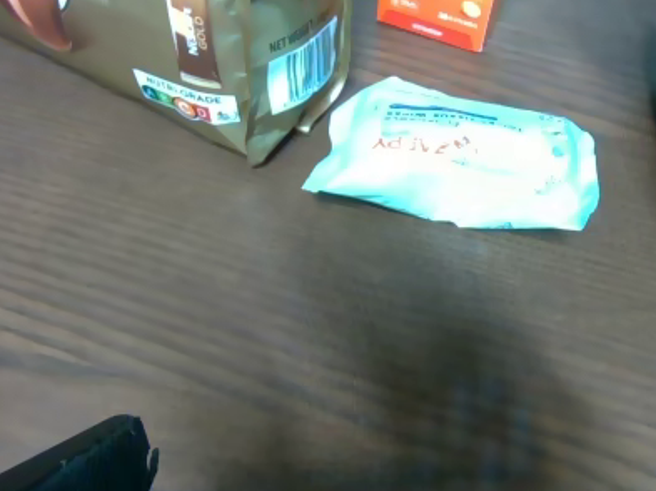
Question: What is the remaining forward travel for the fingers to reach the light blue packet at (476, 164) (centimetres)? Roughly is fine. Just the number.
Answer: 16

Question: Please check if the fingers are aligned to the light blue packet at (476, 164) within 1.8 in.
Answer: yes

